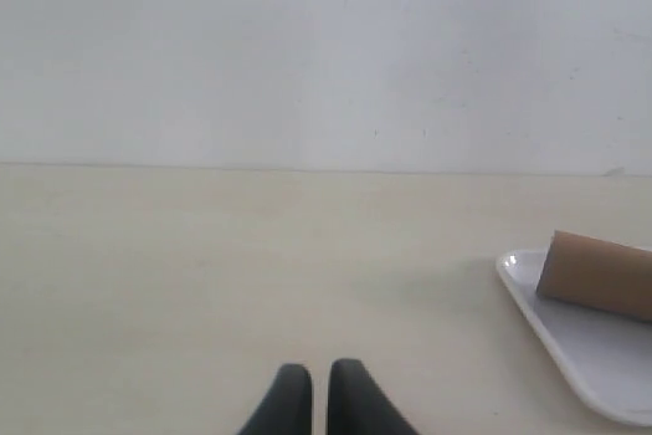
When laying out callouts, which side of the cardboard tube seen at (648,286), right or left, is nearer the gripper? left
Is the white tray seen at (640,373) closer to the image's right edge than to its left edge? yes
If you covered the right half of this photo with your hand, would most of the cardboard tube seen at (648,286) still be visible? no
